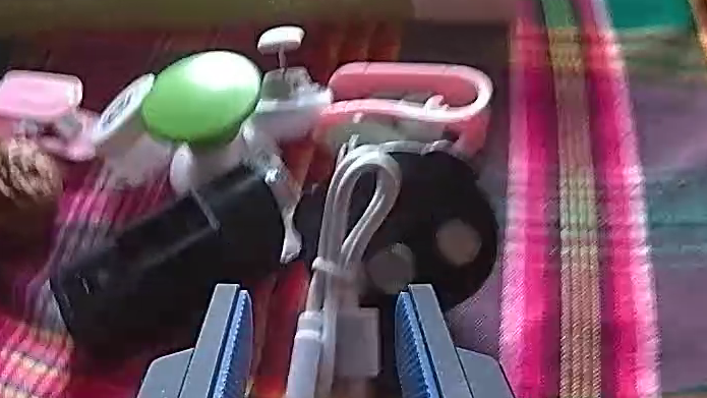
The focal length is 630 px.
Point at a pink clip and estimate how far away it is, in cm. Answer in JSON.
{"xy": [430, 104], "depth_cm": 17.3}
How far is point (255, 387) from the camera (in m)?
0.138
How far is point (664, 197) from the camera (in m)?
0.156
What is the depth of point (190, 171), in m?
0.168
